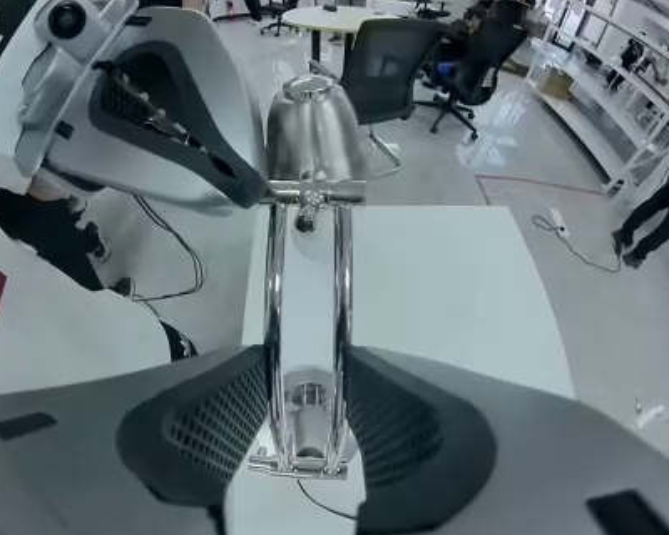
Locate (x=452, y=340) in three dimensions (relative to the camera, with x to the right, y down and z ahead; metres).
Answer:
(0.197, 0.125, 0.415)

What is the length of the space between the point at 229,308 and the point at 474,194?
184.2 cm

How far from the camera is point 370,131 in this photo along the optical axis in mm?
1917

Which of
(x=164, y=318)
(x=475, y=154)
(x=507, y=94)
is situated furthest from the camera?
(x=507, y=94)

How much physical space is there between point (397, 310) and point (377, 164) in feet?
5.21

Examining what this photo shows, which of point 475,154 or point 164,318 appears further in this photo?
point 475,154

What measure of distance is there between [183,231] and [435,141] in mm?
2128

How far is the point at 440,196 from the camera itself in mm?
1720

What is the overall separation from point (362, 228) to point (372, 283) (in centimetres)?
11.8

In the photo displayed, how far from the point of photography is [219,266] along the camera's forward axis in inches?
53.39

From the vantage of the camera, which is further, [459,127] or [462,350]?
[459,127]

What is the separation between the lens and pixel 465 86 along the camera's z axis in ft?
5.31

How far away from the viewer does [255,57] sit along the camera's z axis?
2.51 m

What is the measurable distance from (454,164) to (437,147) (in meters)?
0.21

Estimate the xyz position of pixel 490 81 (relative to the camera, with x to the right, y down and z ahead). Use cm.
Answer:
(132.9, -143.8, 157.3)

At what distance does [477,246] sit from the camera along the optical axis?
20.35 inches

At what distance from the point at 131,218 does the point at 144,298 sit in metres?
0.63

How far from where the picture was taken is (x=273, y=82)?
2.23 meters

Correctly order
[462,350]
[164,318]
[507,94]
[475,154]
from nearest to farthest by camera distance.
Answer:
[462,350]
[164,318]
[475,154]
[507,94]

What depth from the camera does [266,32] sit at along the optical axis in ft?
9.83

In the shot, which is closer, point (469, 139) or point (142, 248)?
point (142, 248)

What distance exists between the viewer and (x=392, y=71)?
991mm

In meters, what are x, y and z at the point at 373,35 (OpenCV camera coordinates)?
(0.189, -0.919, 0.768)
